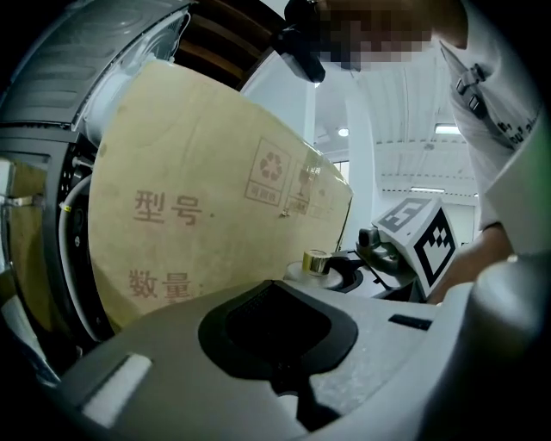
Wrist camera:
From the lens, point x=261, y=102 is about 93.3 cm away.
Seen from the camera, of point x=380, y=179 and point x=364, y=215 the further one is point x=380, y=179.
The distance from the camera to point x=327, y=199 is 26.8 cm.
